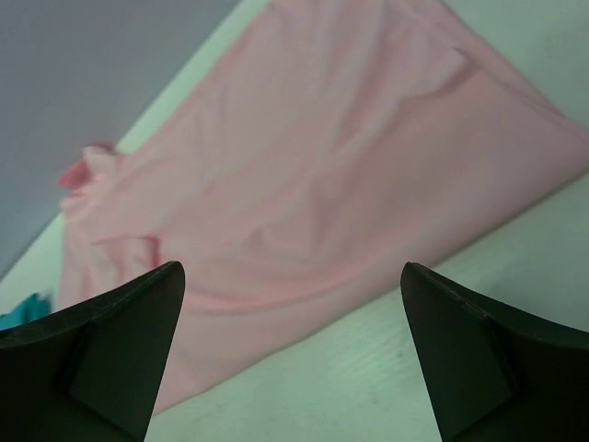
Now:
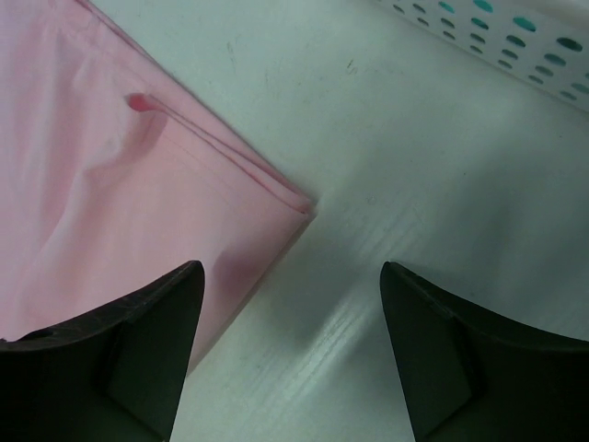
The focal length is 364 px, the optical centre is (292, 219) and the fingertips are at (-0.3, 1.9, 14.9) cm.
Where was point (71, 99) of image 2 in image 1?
[385, 46]
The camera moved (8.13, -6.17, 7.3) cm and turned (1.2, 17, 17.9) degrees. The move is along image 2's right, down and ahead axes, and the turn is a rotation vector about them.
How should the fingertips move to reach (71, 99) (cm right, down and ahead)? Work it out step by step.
In image 1: (385, 46)
Lens distortion: small
Without the rotation = (385, 46) rotated by (-1.2, -17, -17.9) degrees = (221, 54)
Disparity in x = 221 - 71 = 150 px
Pixels from centre = 221 - 292 = -71 px
Depth = (focal length * move right - pixels from centre * move ahead) / disparity = (364 * 8.13 - (-71) * 7.3) / 150 = (2959.32 - (-518.3)) / 150 = 3477.62 / 150 = 23.2 cm
Right of the camera ~ -14.3 cm
Down from the camera ~ -7.8 cm
Offset = (right, down, depth) - fingertips = (-14.3, -7.8, 23.2) - (-0.3, 1.9, 14.9) = (-14.0, -9.7, 8.3) cm
Is that point where the fingertips would close? no
